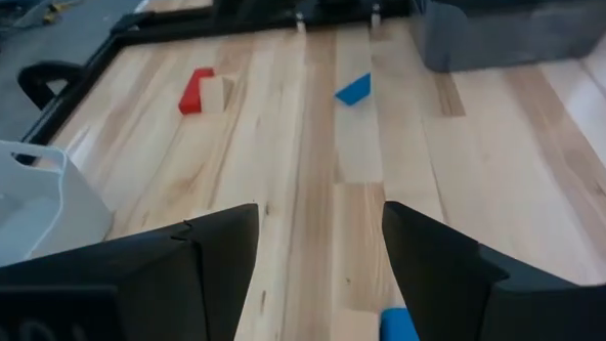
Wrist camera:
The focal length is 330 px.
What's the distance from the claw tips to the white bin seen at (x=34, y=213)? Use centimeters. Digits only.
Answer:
35.3
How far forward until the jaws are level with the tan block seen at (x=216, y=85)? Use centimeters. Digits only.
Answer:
30.7
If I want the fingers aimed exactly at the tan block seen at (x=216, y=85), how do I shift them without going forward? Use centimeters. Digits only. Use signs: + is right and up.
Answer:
(-9.8, 0.4)
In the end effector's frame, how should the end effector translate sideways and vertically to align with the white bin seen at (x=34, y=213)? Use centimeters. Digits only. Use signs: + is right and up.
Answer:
(-27.0, -11.0)
